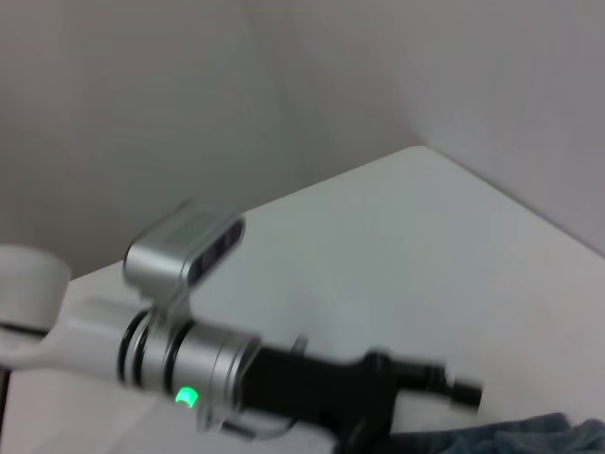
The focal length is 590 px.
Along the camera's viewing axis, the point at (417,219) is 0.672 m out.
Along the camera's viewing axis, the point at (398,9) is 0.709 m out.
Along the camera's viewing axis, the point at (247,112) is 1.091 m out.
